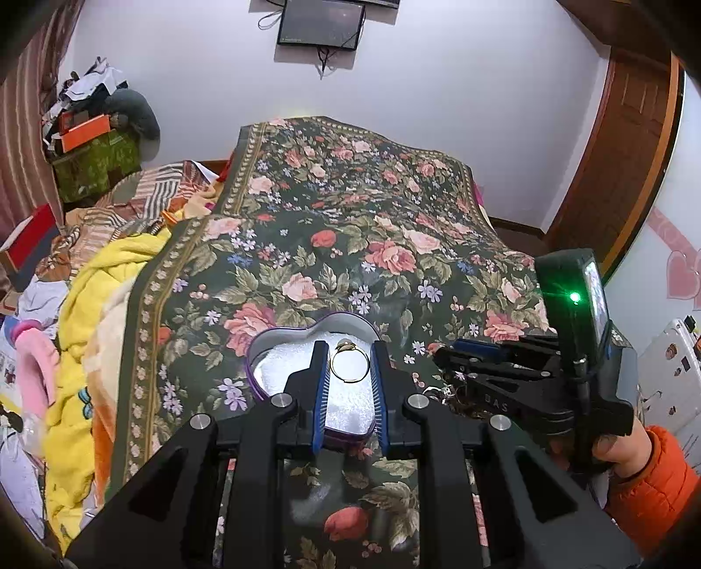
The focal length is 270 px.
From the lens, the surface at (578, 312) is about 9.8 cm away.
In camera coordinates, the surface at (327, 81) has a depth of 111.5 cm.
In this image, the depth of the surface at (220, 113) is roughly 112.8 cm.
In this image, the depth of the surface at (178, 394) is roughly 16.2 cm.
